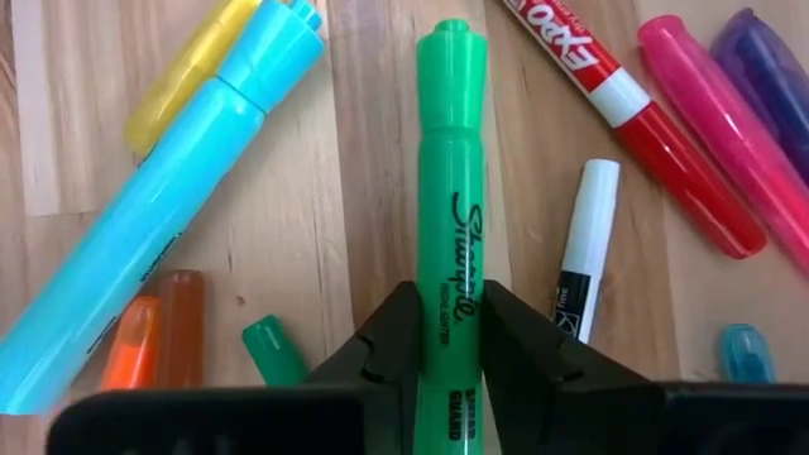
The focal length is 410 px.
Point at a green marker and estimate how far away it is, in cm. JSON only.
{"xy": [450, 51], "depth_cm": 9.5}
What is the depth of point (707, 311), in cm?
11.2
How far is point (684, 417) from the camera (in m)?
0.035
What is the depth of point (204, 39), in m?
0.099
